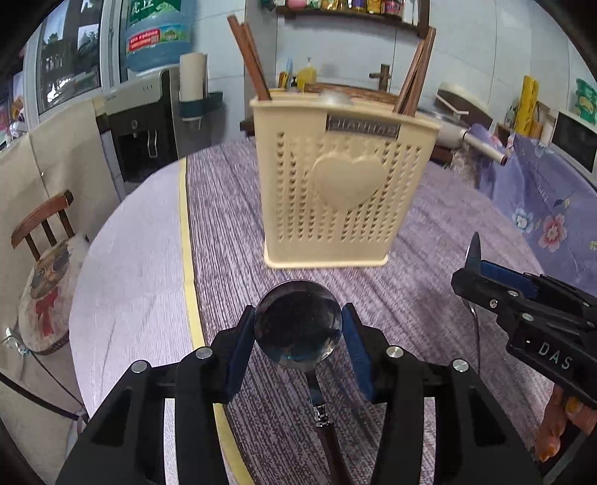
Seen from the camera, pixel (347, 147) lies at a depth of 5.6 inches.
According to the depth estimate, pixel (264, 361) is 6.2 inches from the camera.
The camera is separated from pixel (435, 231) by 11.4 inches.
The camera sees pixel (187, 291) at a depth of 7.8 inches.
